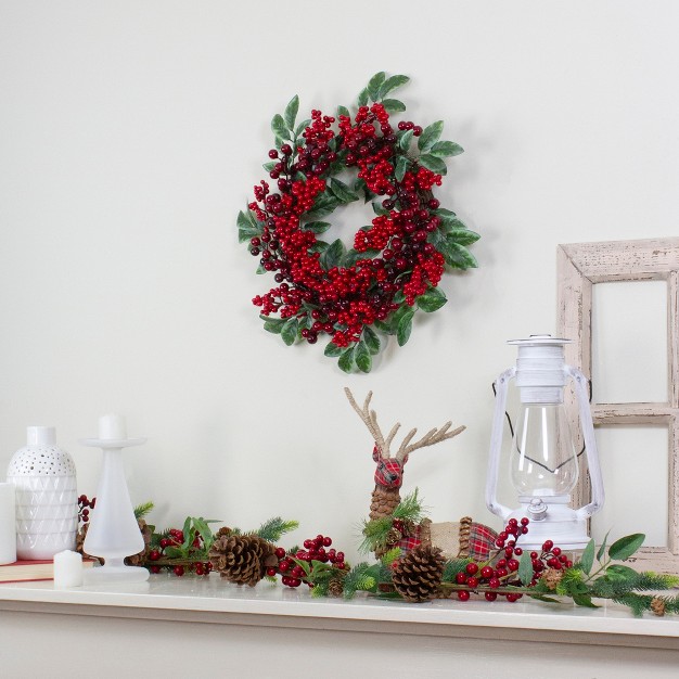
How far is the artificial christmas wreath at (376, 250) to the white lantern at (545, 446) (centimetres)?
Roughly 38.8 centimetres.

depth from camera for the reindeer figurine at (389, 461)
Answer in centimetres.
About 208.3 centimetres from the camera.

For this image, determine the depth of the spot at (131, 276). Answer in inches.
It's 95.4 inches away.

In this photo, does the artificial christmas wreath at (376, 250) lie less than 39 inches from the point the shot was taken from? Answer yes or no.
No.

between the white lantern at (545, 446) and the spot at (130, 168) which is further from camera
The spot at (130, 168) is more distant.

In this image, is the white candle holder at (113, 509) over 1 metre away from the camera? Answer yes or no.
Yes.

